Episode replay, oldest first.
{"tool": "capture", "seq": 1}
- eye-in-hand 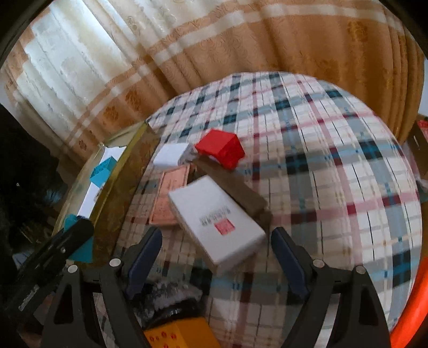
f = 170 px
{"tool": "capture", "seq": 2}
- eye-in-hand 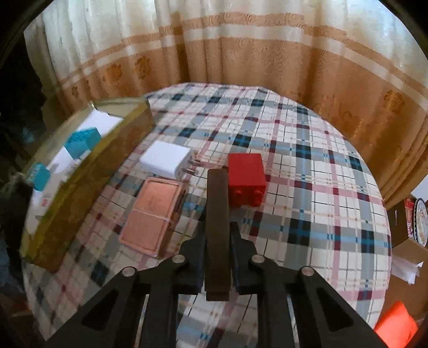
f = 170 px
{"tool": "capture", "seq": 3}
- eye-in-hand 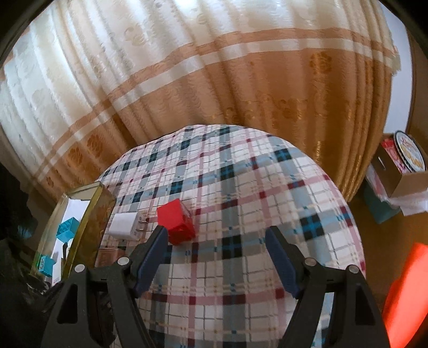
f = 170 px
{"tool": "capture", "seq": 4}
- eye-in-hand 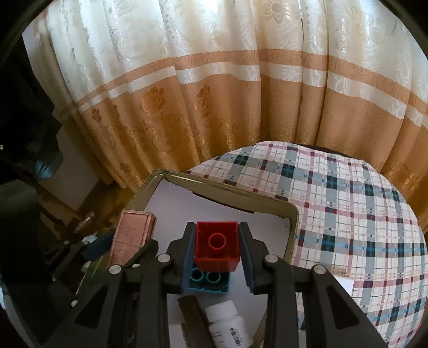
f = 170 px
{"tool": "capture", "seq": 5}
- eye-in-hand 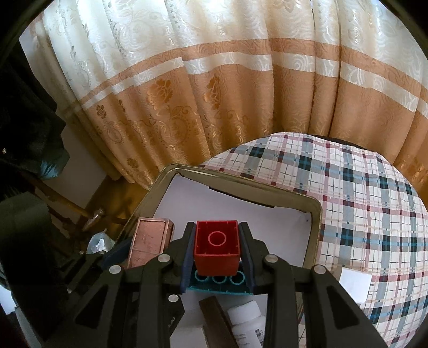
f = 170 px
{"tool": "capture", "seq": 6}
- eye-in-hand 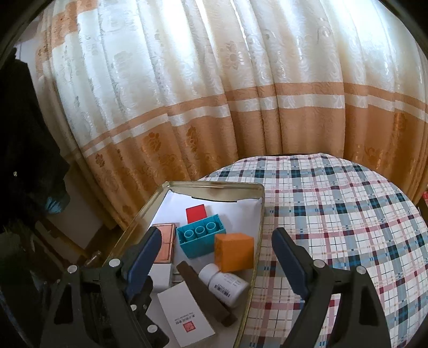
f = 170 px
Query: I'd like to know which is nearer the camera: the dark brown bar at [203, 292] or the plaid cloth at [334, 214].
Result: the dark brown bar
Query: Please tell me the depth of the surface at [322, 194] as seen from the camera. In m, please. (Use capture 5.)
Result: about 0.202 metres
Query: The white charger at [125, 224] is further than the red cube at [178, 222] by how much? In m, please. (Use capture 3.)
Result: about 0.038 metres
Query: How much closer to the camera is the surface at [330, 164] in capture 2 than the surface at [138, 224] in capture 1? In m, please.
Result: 0.030 metres
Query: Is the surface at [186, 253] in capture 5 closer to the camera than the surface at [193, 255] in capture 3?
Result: yes
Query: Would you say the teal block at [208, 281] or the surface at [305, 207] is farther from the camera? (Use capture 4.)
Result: the surface at [305, 207]
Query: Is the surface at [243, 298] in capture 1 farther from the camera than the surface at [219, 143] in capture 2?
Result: no
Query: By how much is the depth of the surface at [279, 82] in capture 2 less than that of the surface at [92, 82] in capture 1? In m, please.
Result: 0.143 metres
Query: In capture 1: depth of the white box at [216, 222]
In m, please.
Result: about 0.110 metres
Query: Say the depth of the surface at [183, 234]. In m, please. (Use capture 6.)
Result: about 0.218 metres
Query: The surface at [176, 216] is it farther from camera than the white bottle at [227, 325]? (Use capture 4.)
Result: yes
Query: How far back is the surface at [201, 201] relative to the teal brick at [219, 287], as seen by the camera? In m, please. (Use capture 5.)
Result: about 0.093 metres
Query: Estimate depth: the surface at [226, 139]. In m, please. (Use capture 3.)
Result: about 0.277 metres
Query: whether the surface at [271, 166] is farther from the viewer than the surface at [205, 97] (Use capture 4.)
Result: no
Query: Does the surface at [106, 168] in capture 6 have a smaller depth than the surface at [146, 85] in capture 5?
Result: no
